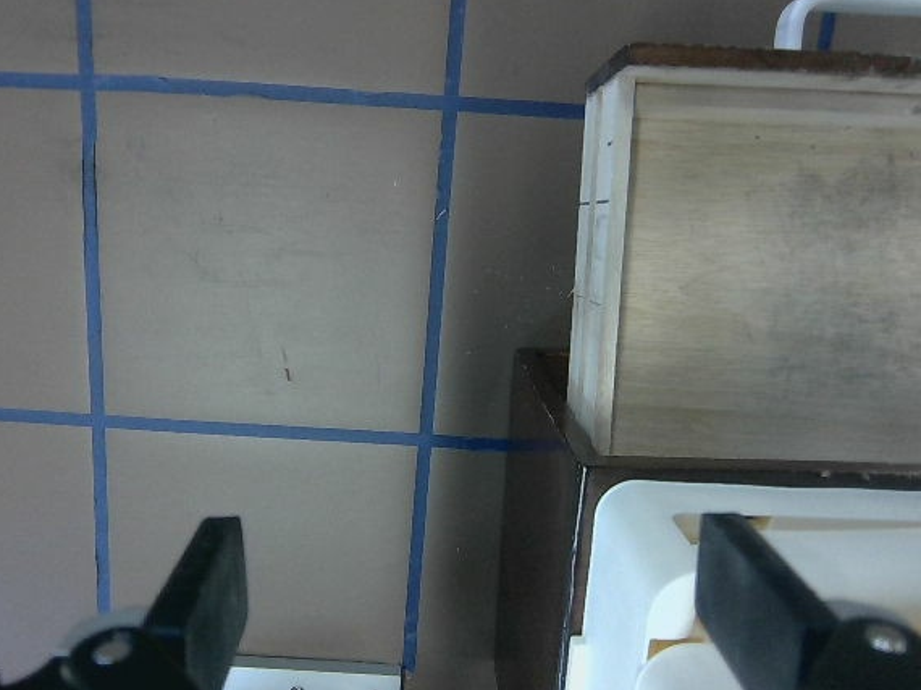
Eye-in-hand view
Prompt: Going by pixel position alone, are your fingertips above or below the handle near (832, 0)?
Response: below

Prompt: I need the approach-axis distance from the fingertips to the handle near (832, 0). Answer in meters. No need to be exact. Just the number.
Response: 0.23

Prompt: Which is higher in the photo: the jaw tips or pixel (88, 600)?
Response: the jaw tips

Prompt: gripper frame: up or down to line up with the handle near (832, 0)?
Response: up

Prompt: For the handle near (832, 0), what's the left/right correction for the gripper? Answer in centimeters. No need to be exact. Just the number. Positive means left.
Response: -17

